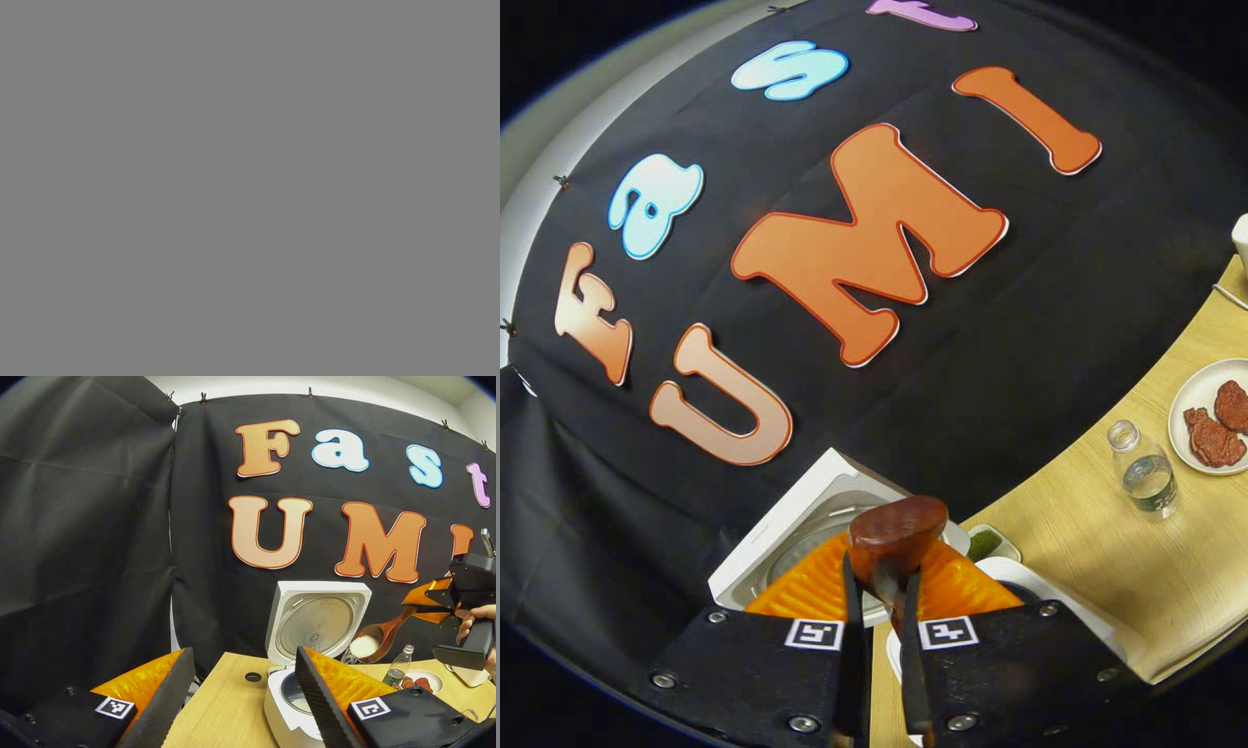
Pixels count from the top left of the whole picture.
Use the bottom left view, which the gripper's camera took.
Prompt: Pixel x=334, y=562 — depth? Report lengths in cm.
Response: 74.5

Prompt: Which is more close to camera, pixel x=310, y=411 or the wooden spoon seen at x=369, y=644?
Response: wooden spoon seen at x=369, y=644

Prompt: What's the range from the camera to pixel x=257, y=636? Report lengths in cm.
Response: 89.1

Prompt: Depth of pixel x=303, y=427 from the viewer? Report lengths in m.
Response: 0.725

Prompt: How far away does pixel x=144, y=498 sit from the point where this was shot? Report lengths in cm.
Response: 72.6

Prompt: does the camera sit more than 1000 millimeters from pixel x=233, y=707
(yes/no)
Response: No

